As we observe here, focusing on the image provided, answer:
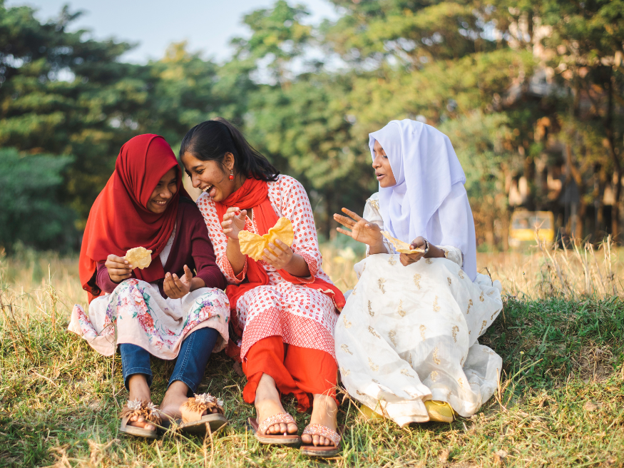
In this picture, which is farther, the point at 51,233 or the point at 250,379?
the point at 51,233

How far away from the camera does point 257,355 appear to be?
2631 millimetres

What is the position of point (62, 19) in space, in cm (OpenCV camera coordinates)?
(-920, -790, 1849)

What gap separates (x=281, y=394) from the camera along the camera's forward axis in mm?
2828

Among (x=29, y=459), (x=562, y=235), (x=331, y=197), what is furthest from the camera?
(x=331, y=197)

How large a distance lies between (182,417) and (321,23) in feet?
66.8

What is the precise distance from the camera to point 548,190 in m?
15.9

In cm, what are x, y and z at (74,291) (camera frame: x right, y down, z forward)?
(-215, 52, 452)

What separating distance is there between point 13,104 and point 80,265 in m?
16.3

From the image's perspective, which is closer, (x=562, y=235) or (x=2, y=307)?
(x=2, y=307)

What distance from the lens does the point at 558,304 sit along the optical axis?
11.4 feet

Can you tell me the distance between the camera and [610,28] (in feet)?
32.0

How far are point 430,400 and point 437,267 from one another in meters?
0.66

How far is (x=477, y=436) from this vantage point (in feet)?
8.14

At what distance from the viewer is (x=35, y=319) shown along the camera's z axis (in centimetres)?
334

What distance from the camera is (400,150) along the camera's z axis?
116 inches

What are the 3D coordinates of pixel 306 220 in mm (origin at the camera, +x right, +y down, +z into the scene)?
(-37, -86, 3160)

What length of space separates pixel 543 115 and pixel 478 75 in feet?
7.25

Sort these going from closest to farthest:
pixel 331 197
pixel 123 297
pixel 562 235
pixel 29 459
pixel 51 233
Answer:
1. pixel 29 459
2. pixel 123 297
3. pixel 562 235
4. pixel 51 233
5. pixel 331 197

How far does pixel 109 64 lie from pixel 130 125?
97.1 inches

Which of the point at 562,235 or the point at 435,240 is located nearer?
the point at 435,240

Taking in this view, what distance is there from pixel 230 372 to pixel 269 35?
2121 cm

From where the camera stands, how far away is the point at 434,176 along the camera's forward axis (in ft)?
9.47
